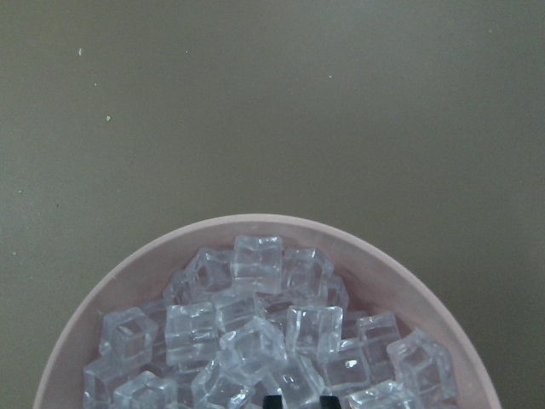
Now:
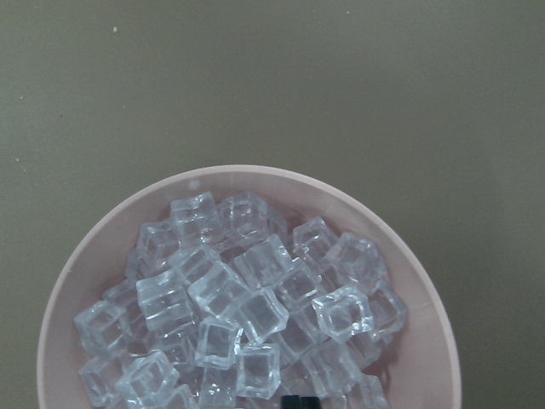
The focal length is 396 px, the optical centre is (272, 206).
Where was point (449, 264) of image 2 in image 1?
[475, 323]
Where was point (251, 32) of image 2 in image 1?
[238, 106]
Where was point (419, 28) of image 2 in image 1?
[402, 83]
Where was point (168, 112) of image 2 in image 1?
[161, 190]
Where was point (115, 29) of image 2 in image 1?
[108, 117]
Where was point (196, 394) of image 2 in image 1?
out of view
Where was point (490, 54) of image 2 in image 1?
[479, 98]
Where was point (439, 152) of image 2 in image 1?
[443, 202]
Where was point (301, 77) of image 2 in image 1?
[291, 143]
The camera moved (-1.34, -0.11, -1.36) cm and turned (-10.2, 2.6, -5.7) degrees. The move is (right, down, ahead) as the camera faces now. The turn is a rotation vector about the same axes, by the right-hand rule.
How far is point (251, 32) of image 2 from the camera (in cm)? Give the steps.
Same point in image 1: (238, 106)
Lens distortion: small
Without the rotation = (238, 106) rotated by (10.2, -2.6, 5.7) degrees = (231, 22)
Disparity in x = 231 − 251 = -20 px
Pixels from centre = 231 − 272 = -41 px
Depth = (focal length × move right − pixels from centre × move ahead) ÷ disparity = (396 × (-1.34) − (-41) × (-1.36)) ÷ (-20) = (-530.64 − 55.76) ÷ (-20) = -586.4 ÷ (-20) = 29.3 cm
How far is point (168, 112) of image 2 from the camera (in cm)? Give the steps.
Same point in image 1: (161, 190)
Lens distortion: small
Without the rotation = (161, 190) rotated by (10.2, -2.6, 5.7) degrees = (144, 105)
Disparity in x = 144 − 168 = -24 px
Pixels from centre = 144 − 272 = -128 px
Depth = (focal length × move right − pixels from centre × move ahead) ÷ disparity = (396 × (-1.34) − (-128) × (-1.36)) ÷ (-24) = (-530.64 − 174.08) ÷ (-24) = -704.72 ÷ (-24) = 29.4 cm
